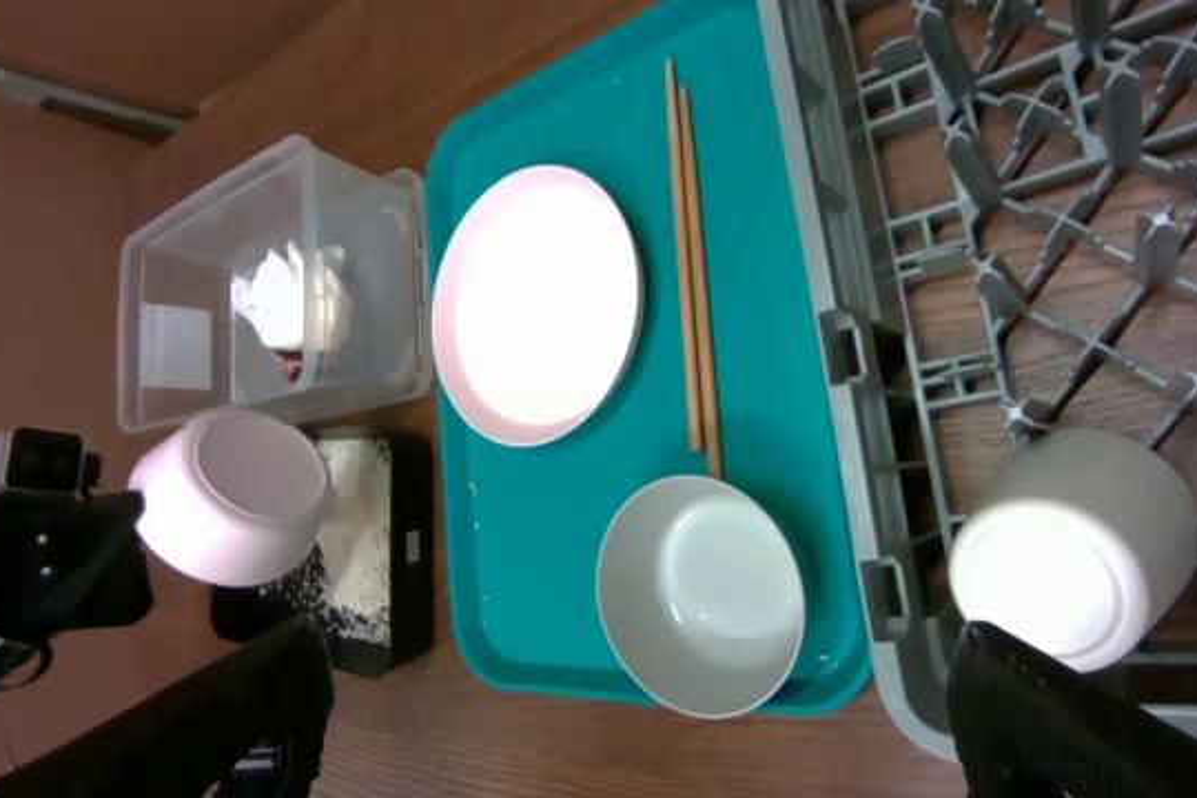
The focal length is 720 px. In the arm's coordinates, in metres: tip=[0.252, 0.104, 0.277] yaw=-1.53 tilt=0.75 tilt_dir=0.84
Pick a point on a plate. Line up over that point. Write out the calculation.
Plate: pixel (537, 302)
Where the gripper would land: (978, 509)
Gap right in the image ≈ -0.274 m
Gap up in the image ≈ 0.125 m
Image right, in the arm's axes = (cos(yaw), sin(yaw)) = (cos(-1.53), sin(-1.53)) = (0.041, -0.999)
Image up, in the arm's axes = (-sin(yaw), cos(yaw)) = (0.999, 0.041)
Move = gap right × image right + gap up × image up = -0.274 × (0.041, -0.999) + 0.125 × (0.999, 0.041) = (0.114, 0.279) m
New position = tip + move = (0.252, 0.104) + (0.114, 0.279) = (0.366, 0.383) m
Distance to move = √(0.114² + 0.279²) = 0.301 m
Lined up before moving (within 0.02 m)? 0.301 ≥ 0.02, so no
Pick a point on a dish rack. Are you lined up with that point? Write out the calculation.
Dish rack: pixel (1098, 284)
Where the gripper would land: (978, 509)
Gap right in the image ≈ 0.050 m
Gap up in the image ≈ 0.097 m
Image right, in the arm's axes = (cos(yaw), sin(yaw)) = (cos(-1.53), sin(-1.53)) = (0.041, -0.999)
Image up, in the arm's axes = (-sin(yaw), cos(yaw)) = (0.999, 0.041)
Move = gap right × image right + gap up × image up = 0.050 × (0.041, -0.999) + 0.097 × (0.999, 0.041) = (0.099, -0.046) m
New position = tip + move = (0.252, 0.104) + (0.099, -0.046) = (0.351, 0.058) m
Distance to move = √(0.099² + (-0.046)²) = 0.109 m
Lined up (within 0.02 m)? 0.109 ≥ 0.02, so no
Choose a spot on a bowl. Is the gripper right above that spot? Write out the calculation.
Bowl: pixel (699, 575)
Where the gripper would land: (978, 509)
Gap right in the image ≈ -0.147 m
Gap up in the image ≈ -0.045 m
Image right, in the arm's axes = (cos(yaw), sin(yaw)) = (cos(-1.53), sin(-1.53)) = (0.041, -0.999)
Image up, in the arm's axes = (-sin(yaw), cos(yaw)) = (0.999, 0.041)
Move = gap right × image right + gap up × image up = -0.147 × (0.041, -0.999) + (-0.045) × (0.999, 0.041) = (-0.051, 0.145) m
New position = tip + move = (0.252, 0.104) + (-0.051, 0.145) = (0.201, 0.249) m
Distance to move = √((-0.051)² + 0.145²) = 0.154 m
Lined up (within 0.02 m)? 0.154 ≥ 0.02, so no
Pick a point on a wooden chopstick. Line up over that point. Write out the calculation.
Wooden chopstick: pixel (674, 120)
Where the gripper would land: (978, 509)
Gap right in the image ≈ -0.162 m
Gap up in the image ≈ 0.224 m
Image right, in the arm's axes = (cos(yaw), sin(yaw)) = (cos(-1.53), sin(-1.53)) = (0.041, -0.999)
Image up, in the arm's axes = (-sin(yaw), cos(yaw)) = (0.999, 0.041)
Move = gap right × image right + gap up × image up = -0.162 × (0.041, -0.999) + 0.224 × (0.999, 0.041) = (0.217, 0.171) m
New position = tip + move = (0.252, 0.104) + (0.217, 0.171) = (0.469, 0.275) m
Distance to move = √(0.217² + 0.171²) = 0.276 m
Lined up before moving (within 0.02 m)? 0.276 ≥ 0.02, so no
